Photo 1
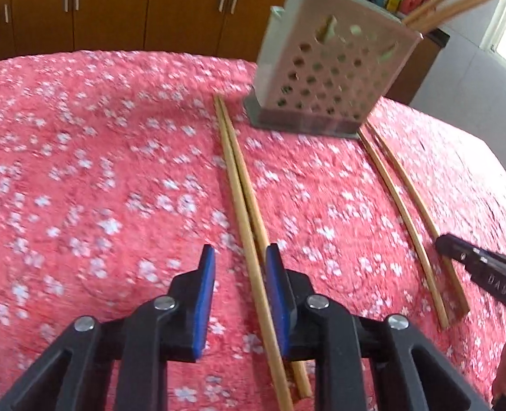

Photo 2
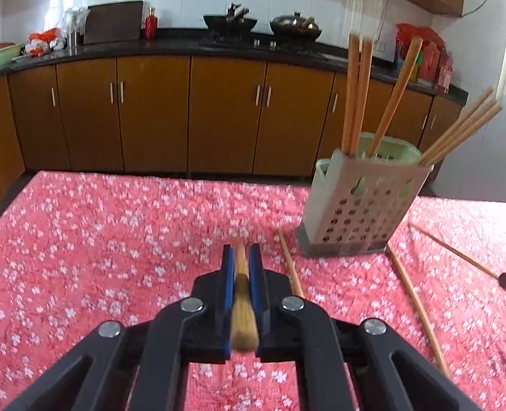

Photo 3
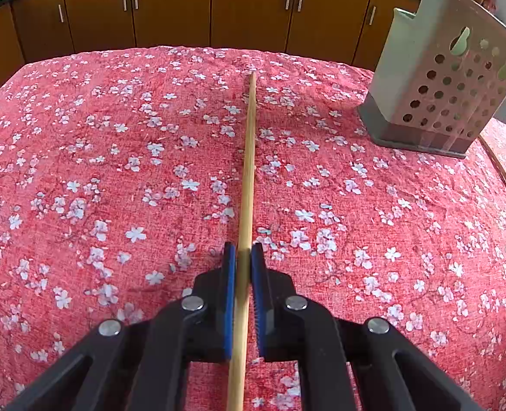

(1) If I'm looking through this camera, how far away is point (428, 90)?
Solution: Approx. 15.6cm.
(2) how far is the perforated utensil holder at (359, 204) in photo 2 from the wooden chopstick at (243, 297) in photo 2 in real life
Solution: Approx. 22.8cm.
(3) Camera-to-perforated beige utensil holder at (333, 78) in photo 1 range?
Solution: Approx. 21.1cm.
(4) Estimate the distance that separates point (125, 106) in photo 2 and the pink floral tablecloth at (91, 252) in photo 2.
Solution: Approx. 119.1cm.
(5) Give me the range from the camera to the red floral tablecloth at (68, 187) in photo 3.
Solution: Approx. 14.3cm.
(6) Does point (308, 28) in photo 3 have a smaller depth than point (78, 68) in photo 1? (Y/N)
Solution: N.
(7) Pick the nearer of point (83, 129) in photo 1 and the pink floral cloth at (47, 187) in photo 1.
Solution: The pink floral cloth at (47, 187) in photo 1.
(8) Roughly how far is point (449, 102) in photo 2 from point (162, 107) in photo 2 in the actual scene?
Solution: Approx. 191.3cm.
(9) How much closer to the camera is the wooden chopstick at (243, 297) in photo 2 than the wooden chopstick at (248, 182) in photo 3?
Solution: 6.5cm.
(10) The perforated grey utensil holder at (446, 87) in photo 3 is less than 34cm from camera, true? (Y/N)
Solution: Y.
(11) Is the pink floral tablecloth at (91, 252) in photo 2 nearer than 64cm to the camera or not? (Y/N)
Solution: Y.
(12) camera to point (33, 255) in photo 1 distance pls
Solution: Approx. 11.9cm.
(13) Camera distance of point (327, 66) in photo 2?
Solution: Approx. 124.2cm.
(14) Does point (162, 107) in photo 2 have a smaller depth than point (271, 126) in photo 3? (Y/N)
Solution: N.
